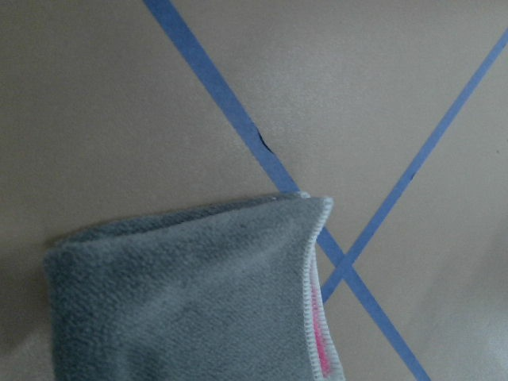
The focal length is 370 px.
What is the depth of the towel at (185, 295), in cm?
17.7
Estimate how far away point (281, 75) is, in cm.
18.5
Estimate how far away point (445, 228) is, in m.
0.284
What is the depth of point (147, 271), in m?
0.145
